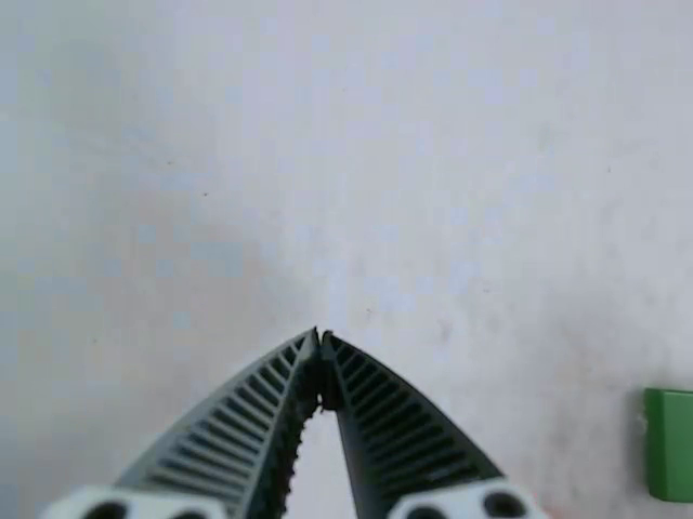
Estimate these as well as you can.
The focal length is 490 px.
the green square at column 670, row 443 camera range - 15.3 centimeters
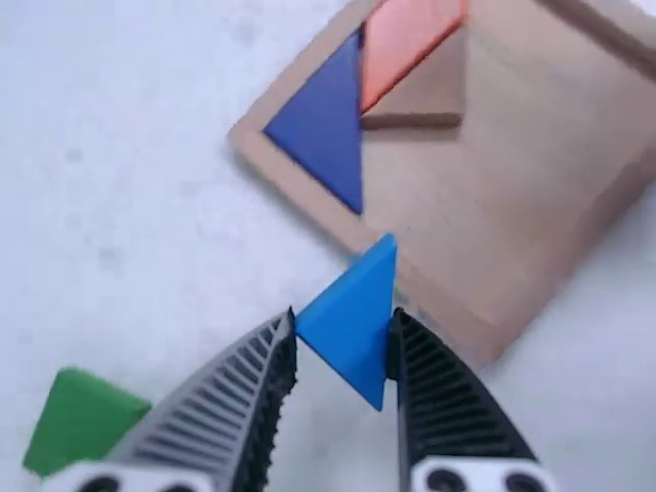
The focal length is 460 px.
the small triangle at column 354, row 309 camera range - 11.7 centimeters
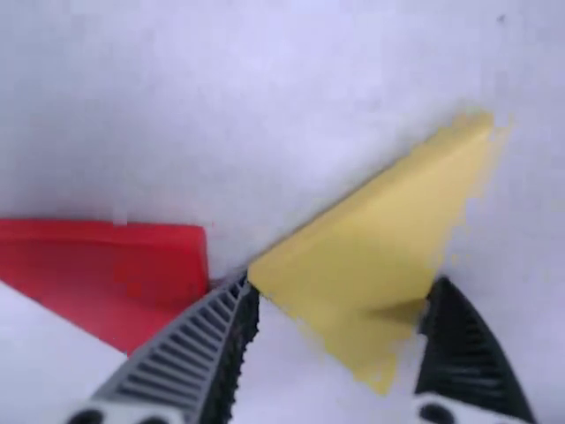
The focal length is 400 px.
the yellow triangle at column 380, row 256 camera range - 11.2 centimeters
